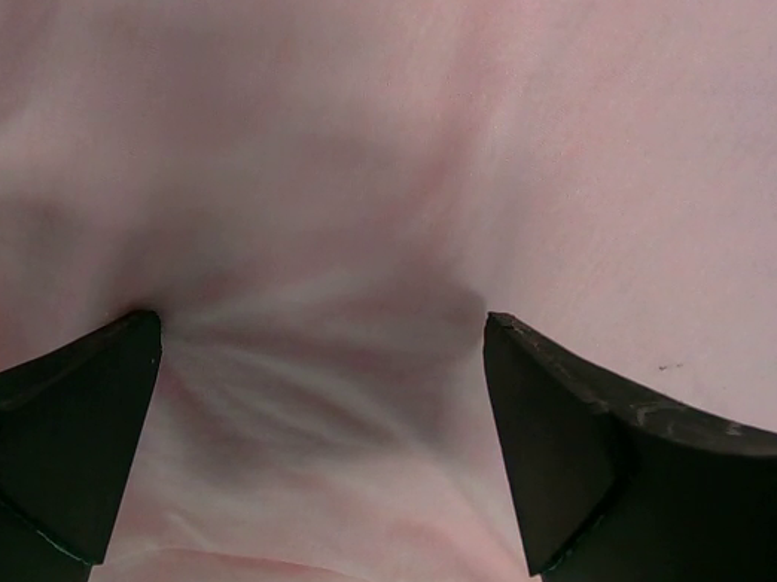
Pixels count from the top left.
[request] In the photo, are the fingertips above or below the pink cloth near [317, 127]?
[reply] The fingertips appear below the pink cloth near [317, 127] in the photo.
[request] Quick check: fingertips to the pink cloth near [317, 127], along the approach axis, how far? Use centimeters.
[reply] 2.7 cm from the fingertips.
